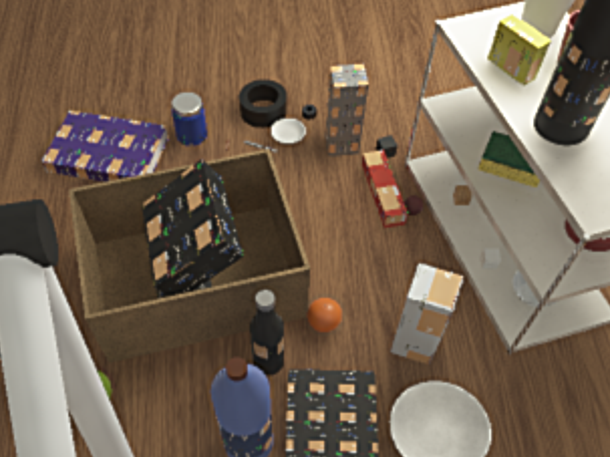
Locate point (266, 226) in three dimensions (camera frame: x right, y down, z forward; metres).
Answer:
(-0.084, -0.002, 1.404)

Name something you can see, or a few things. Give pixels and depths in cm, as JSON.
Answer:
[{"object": "box", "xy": [190, 230], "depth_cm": 115.9}, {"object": "bottle", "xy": [242, 411], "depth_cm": 88.9}]

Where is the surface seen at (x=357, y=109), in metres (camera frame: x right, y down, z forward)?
(0.110, -0.249, 1.438)

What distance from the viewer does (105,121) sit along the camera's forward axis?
154.8 cm

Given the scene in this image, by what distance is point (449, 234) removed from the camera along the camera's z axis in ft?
4.539

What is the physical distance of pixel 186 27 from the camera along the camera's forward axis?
1.824 metres

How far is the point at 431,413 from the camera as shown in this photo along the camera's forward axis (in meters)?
1.142

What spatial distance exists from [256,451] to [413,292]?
1.228 ft

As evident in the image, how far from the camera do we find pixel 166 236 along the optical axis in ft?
3.903

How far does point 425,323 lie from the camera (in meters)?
1.106

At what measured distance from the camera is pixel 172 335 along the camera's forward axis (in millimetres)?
1178

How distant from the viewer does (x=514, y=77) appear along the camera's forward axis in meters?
1.142

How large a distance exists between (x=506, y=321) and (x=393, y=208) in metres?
0.332
